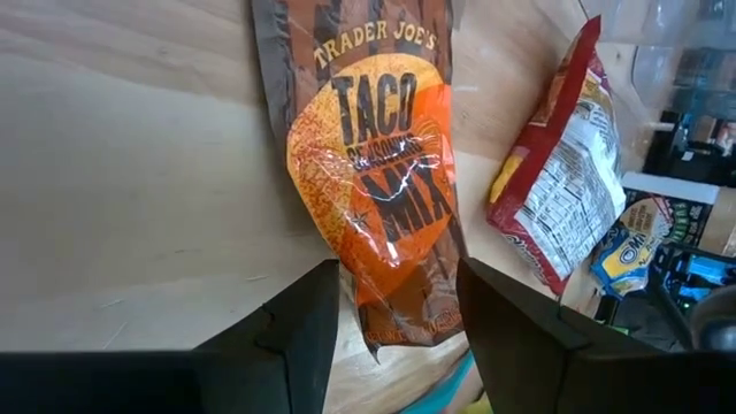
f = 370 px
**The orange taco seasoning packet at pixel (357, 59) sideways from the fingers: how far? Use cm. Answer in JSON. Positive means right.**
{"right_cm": -1.4}

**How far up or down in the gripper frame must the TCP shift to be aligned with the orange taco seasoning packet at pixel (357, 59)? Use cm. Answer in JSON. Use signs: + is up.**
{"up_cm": 6.0}

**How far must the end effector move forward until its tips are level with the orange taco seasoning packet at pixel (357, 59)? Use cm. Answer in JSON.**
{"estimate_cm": 1.8}

